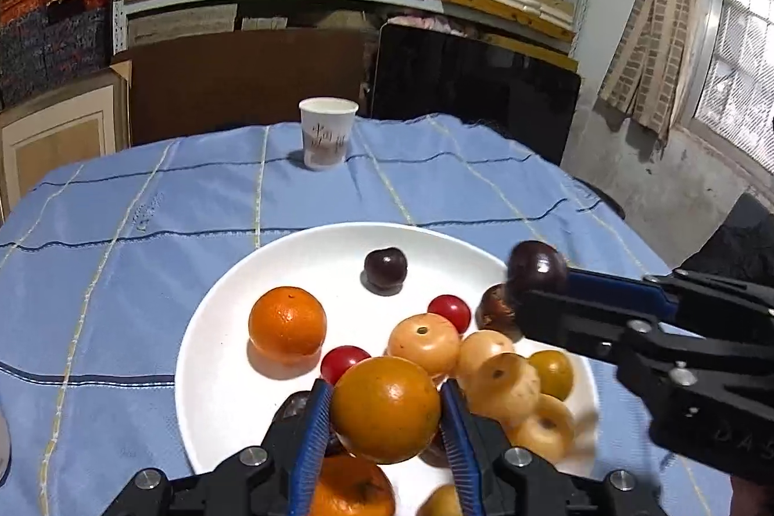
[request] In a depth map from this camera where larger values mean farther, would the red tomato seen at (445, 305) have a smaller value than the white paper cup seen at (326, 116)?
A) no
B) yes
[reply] B)
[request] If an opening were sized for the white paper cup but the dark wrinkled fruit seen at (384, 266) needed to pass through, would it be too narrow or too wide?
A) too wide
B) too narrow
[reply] A)
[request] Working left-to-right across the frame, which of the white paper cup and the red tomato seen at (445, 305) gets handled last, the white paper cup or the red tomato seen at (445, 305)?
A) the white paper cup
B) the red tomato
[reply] B)
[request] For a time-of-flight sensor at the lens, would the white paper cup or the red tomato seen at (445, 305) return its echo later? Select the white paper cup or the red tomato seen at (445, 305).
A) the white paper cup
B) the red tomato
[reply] A)
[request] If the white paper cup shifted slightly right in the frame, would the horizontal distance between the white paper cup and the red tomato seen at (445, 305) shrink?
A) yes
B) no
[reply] A)
